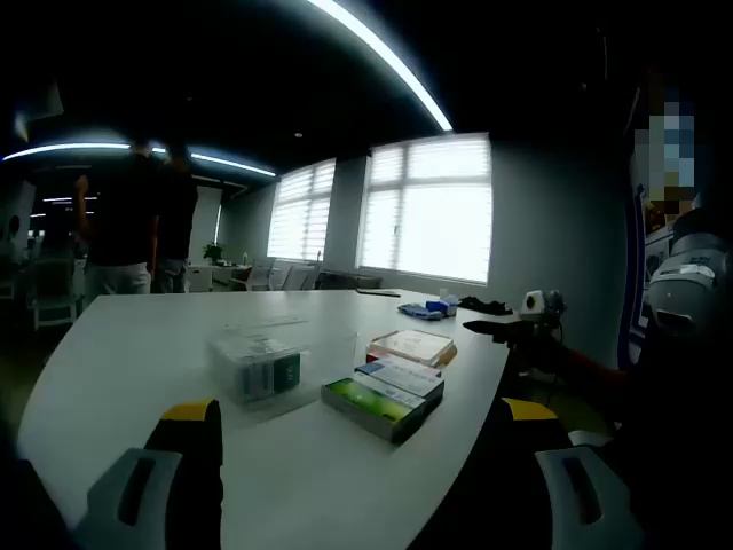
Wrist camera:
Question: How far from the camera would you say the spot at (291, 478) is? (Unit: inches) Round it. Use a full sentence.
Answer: The z-distance from the camera to the spot at (291, 478) is 7 inches.

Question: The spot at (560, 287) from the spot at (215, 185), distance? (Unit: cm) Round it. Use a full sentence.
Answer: The distance separating the spot at (560, 287) and the spot at (215, 185) is roughly 726 centimetres.

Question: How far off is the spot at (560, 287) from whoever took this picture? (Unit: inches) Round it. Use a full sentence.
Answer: In camera coordinates, the spot at (560, 287) has a depth of 71 inches.

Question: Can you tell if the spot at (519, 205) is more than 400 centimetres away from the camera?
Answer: no

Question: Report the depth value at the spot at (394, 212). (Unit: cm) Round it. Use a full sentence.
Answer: The spot at (394, 212) has a depth from the camera of 304 centimetres.

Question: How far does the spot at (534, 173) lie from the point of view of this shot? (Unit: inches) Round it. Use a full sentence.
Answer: The distance between the lens and the spot at (534, 173) is 75 inches.

